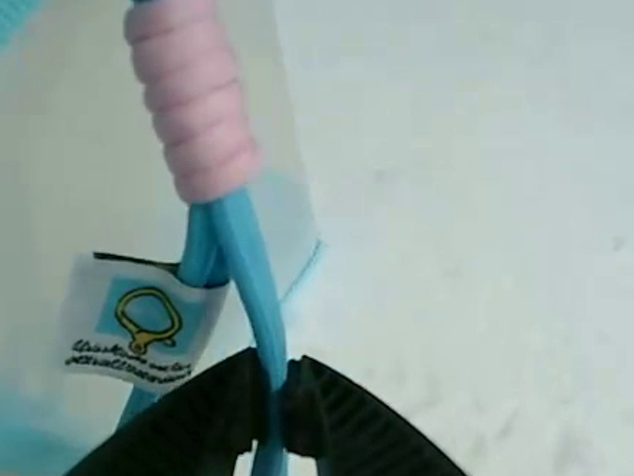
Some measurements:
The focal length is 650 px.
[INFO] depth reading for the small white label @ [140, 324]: 14.3cm
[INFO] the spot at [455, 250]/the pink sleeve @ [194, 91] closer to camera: the pink sleeve @ [194, 91]
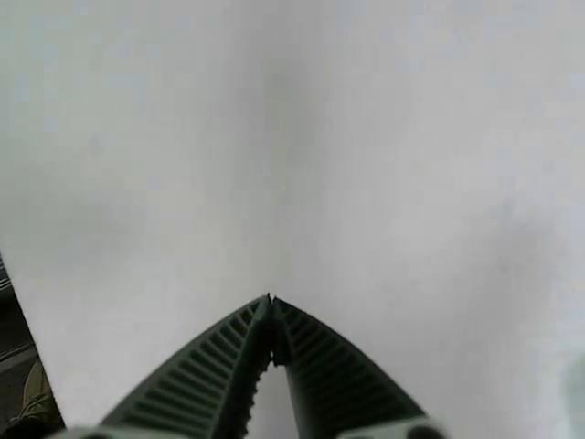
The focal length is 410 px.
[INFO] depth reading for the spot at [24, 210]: 26.7cm
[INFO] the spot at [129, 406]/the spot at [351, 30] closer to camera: the spot at [129, 406]
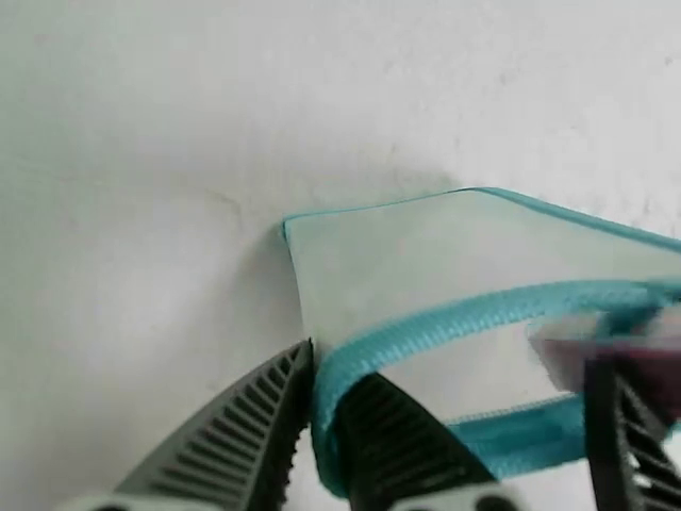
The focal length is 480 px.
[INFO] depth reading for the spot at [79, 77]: 31.4cm
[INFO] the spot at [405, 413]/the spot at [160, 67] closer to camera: the spot at [405, 413]
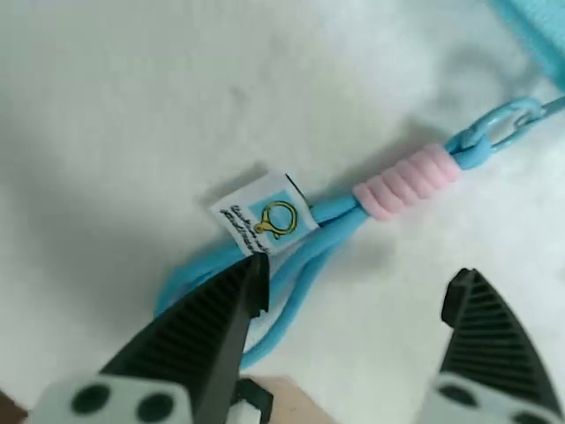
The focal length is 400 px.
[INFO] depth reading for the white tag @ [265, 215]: 15.4cm
